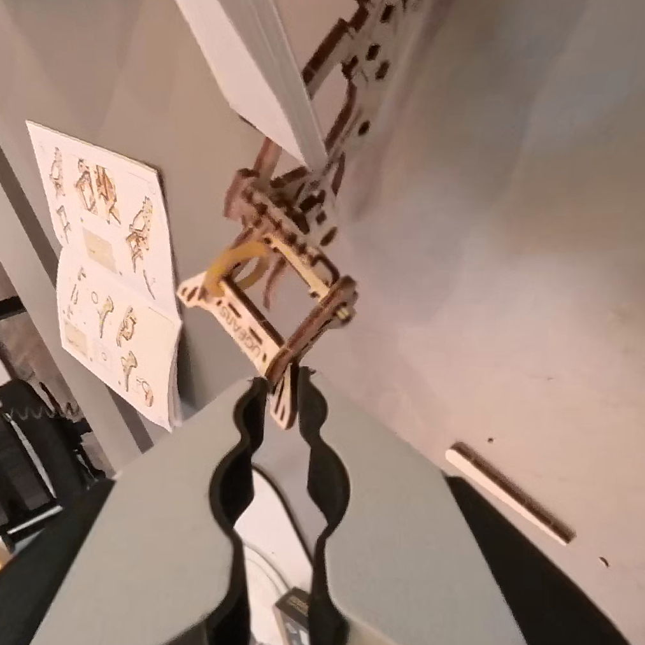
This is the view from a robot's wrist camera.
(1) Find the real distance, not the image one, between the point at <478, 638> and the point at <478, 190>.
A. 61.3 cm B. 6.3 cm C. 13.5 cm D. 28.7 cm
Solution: C. 13.5 cm
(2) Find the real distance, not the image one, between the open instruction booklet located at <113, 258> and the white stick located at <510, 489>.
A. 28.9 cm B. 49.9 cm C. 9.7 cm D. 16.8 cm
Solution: A. 28.9 cm
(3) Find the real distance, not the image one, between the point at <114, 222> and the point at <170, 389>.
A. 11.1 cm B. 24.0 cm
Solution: A. 11.1 cm
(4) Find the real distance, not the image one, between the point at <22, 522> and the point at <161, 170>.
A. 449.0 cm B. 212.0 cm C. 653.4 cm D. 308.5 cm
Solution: B. 212.0 cm
